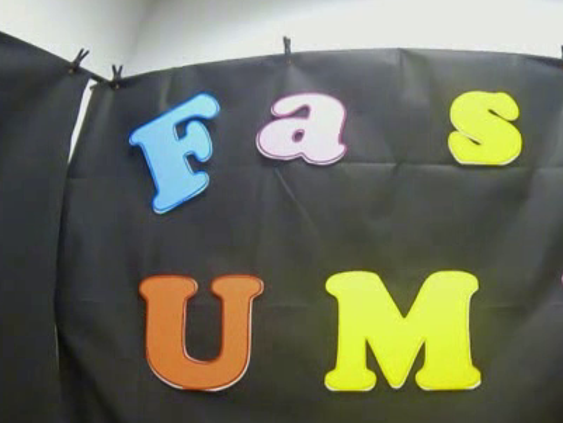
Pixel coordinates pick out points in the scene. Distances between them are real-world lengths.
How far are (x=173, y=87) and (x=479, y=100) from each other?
85.7cm

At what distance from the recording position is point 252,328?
97.9 centimetres

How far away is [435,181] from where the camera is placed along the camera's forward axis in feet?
3.280

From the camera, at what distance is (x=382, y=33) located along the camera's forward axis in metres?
1.339

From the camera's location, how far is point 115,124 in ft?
4.285

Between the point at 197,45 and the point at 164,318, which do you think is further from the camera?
the point at 197,45

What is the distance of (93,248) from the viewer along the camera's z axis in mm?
1153

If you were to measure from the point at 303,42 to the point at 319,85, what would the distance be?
30.8 centimetres

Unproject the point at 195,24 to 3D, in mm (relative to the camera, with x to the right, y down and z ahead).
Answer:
(-394, -872, 1686)

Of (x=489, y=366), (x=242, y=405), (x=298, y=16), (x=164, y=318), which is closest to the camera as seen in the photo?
(x=489, y=366)

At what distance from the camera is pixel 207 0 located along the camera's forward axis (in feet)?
5.754

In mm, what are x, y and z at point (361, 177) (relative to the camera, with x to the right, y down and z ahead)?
(184, -92, 1050)

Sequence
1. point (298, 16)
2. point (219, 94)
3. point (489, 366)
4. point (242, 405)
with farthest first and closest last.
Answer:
1. point (298, 16)
2. point (219, 94)
3. point (242, 405)
4. point (489, 366)

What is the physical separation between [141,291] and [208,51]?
3.199 ft

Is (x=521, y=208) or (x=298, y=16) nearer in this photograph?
(x=521, y=208)

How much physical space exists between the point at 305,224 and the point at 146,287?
0.426 m

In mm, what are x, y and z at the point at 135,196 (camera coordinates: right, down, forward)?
(-398, -63, 1187)

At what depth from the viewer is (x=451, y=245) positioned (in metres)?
0.949

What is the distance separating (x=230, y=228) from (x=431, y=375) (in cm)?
60.6

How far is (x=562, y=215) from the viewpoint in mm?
889

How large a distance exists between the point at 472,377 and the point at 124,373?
829 millimetres

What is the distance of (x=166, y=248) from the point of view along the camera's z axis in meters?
1.109

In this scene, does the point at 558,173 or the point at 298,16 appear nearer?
the point at 558,173
